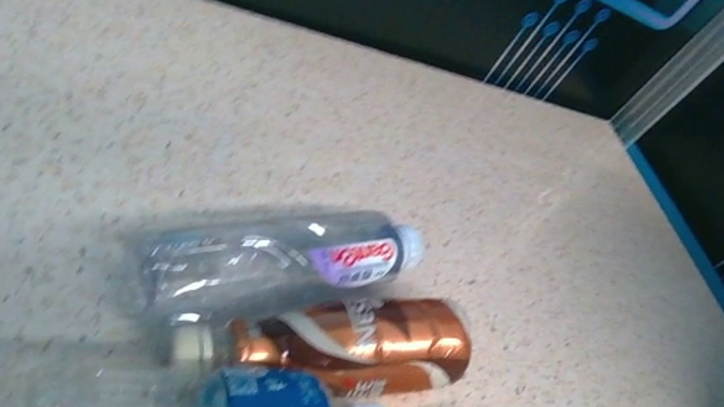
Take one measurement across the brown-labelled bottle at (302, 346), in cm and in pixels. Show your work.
Physical size ≈ 16.2 cm
Edges: (172, 346), (471, 346)
Size in pixels = 471 - 172 = 299 px
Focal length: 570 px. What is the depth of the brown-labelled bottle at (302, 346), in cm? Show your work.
Distance = focal length * physical size / size in pixels = 570 * 16.2 / 299 = 30.9 cm
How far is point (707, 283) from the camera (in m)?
0.736
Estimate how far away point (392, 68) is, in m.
0.589
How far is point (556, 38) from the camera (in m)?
0.685
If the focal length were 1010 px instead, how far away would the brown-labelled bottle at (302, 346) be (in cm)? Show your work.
Distance = focal length * physical size / size in pixels = 1010 * 16.2 / 299 = 54.7 cm
